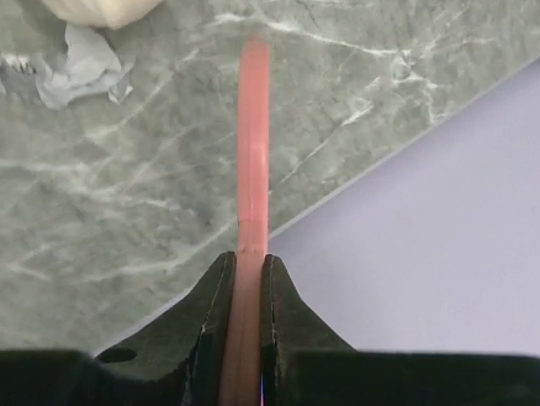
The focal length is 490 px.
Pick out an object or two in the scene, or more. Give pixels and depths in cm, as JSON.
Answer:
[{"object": "thin pink strip", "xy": [254, 151], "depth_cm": 15.1}]

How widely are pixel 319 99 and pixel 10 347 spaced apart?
0.930 feet

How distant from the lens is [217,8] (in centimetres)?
29.2

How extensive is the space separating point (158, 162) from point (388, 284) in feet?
0.699

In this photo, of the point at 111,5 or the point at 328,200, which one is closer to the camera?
the point at 111,5

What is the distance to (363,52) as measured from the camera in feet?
1.210

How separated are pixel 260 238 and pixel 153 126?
0.610ft

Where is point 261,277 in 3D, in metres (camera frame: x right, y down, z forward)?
(-0.002, 0.019, 0.122)

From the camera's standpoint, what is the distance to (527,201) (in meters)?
0.421

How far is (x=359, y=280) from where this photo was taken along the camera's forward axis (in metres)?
0.414

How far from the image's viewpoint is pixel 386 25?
36.8cm

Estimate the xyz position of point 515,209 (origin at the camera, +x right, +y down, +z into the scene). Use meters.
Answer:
(0.213, 0.005, 0.419)

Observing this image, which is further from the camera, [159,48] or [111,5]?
[159,48]

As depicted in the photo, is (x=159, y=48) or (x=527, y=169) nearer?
(x=159, y=48)

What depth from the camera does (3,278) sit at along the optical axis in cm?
30.3

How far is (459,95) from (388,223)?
0.453 feet

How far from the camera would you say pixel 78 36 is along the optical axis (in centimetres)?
25.8

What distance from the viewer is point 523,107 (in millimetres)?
506
